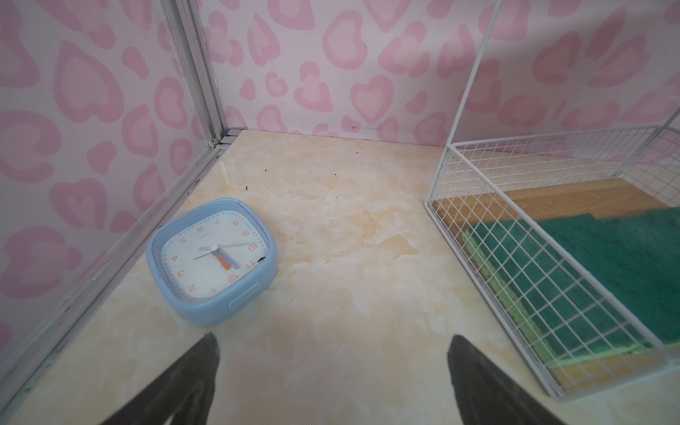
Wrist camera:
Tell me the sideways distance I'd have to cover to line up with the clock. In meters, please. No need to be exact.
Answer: 0.10 m left
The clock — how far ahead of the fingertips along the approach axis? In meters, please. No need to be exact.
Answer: About 0.10 m
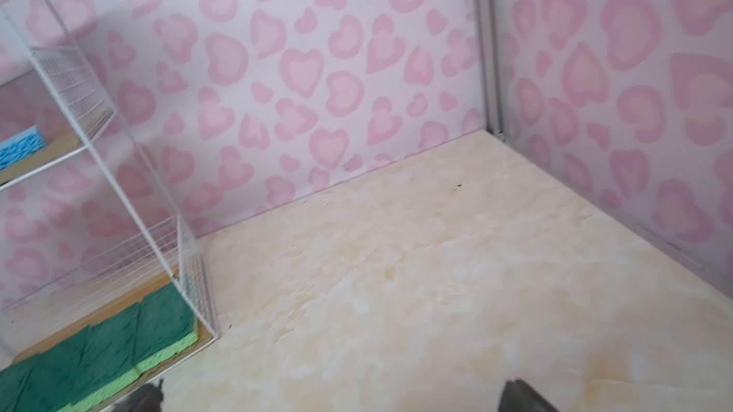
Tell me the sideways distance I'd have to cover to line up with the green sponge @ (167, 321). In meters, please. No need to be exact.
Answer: 0.20 m left
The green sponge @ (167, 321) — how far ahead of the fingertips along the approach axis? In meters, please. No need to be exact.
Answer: About 0.26 m
